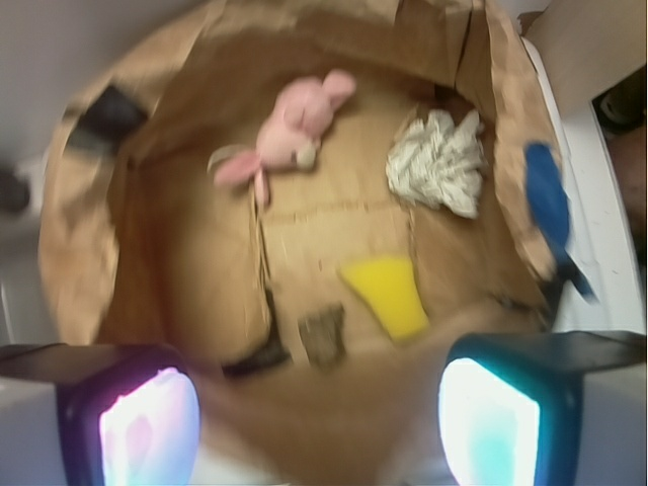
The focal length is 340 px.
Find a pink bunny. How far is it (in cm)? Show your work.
Pixel: (289, 139)
Edge pixels: (235, 184), (352, 77)
Apparent size = sqrt((352 - 235)^2 + (184 - 77)^2) = 159 px
True size: about 10.5 cm
Distance = focal length * true size / apparent size = 340 * 10.5 / 159 = 22.5 cm
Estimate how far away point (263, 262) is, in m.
0.237
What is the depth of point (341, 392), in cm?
22.6
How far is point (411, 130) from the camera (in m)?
0.205
